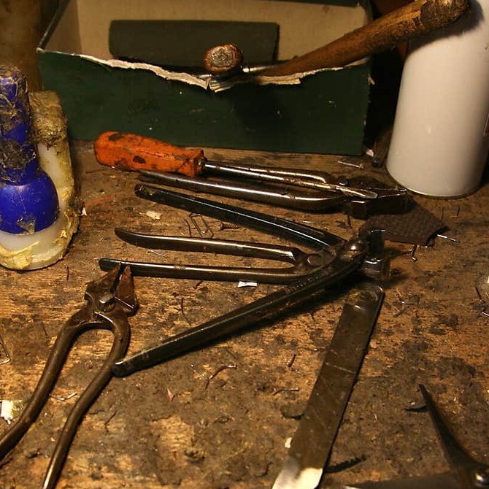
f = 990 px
the blue plastic cap depth from viewpoint	745 mm
the pincer tool at <295, 279> range from camera	738 mm
camera-nearest of the pair of pliers at <90, 316> and the green cardboard box	the pair of pliers
